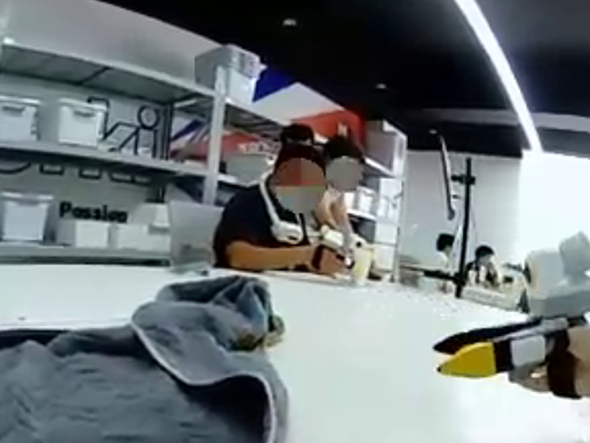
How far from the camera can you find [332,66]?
5.165 meters

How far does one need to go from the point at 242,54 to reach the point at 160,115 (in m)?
0.944

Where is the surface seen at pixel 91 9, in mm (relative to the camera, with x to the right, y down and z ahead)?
(-1532, -1877, 3057)

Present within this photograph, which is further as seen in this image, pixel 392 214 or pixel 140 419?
pixel 392 214

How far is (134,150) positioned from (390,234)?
3.605 metres

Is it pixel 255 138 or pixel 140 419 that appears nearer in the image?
pixel 140 419

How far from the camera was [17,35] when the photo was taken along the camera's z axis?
8.486 ft

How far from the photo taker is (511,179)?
588.3cm

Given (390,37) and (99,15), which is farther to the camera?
(390,37)

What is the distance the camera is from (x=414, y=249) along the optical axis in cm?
623.9

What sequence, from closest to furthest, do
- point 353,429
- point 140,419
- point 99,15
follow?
1. point 140,419
2. point 353,429
3. point 99,15

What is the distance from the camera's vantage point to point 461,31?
396.4cm

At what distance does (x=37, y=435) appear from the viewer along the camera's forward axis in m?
0.194

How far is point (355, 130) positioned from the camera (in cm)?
609.9

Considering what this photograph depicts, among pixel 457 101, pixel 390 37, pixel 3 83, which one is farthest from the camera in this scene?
pixel 457 101

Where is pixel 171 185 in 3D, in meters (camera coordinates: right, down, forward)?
(-1.058, -0.329, 3.671)

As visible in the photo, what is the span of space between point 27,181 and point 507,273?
427.5cm

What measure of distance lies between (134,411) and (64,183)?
3157mm

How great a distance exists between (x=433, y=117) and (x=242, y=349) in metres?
6.403

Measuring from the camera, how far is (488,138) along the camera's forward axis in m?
6.057

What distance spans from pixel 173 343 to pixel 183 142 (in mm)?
3738

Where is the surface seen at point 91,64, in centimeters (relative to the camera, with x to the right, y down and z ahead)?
(-127.2, -111.9, 256.4)

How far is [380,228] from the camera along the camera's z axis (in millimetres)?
5754
